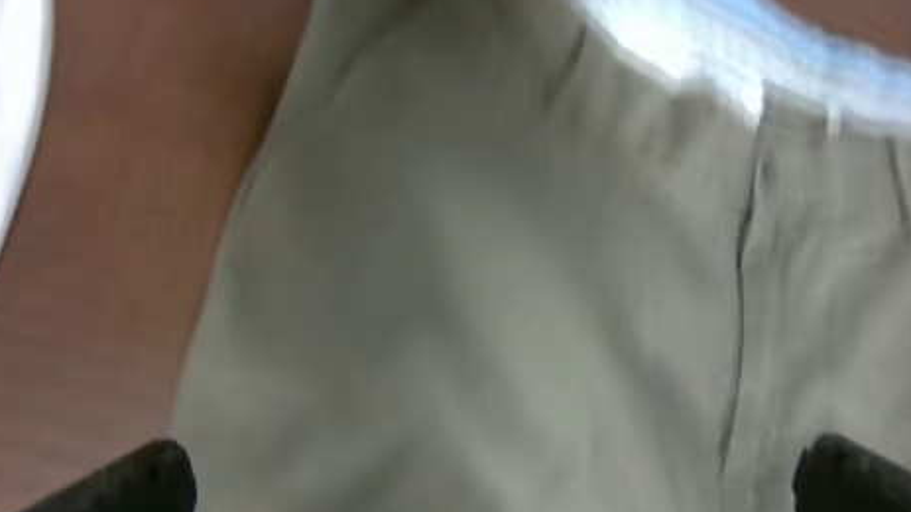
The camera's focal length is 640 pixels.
### Does the ray from the fingers go within 5 cm of the khaki shorts at pixel (x=573, y=290)?
no

### find the forward offset of the khaki shorts at pixel (x=573, y=290) from the fingertips along the gripper's axis
No need to be exact.
17 cm

